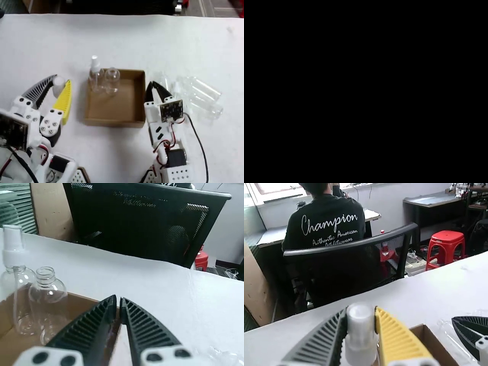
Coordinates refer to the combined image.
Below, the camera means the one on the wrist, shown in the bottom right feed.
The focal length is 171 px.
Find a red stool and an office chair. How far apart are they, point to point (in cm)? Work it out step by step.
Red stool: pixel (444, 244), depth ~ 164.2 cm
Office chair: pixel (355, 263), depth ~ 62.5 cm
Gap across the image ~ 82.8 cm
Depth gap = 164.2 - 62.5 = 101.7 cm
Straight-line distance = sqrt(gap across the image**2 + depth gap**2) = sqrt(82.8**2 + 101.7**2) = 131.1 cm
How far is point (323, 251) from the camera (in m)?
0.534
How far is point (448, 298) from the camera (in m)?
0.528
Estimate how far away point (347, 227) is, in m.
0.935
